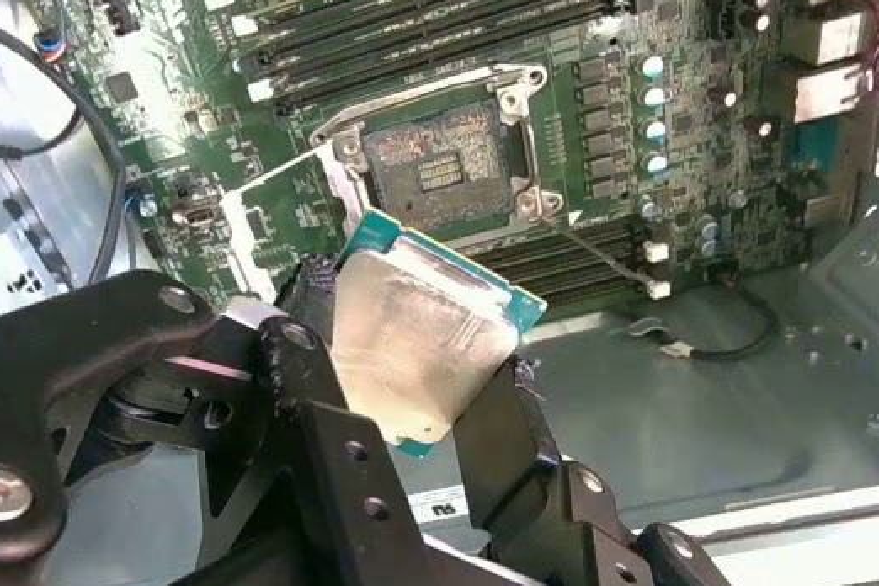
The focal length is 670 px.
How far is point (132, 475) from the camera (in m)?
0.345
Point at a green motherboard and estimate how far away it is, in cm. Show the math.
Position in the image: (514, 118)
Edges: (123, 147), (793, 147)
Span in pixels = 793 - 123 = 670 px
Real span ≈ 29.4 cm
Distance from the camera = focal length * real span / span in pixels = 670 * 29.4 / 670 = 29.4 cm
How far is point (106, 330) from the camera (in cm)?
8.9
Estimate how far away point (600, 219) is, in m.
0.310
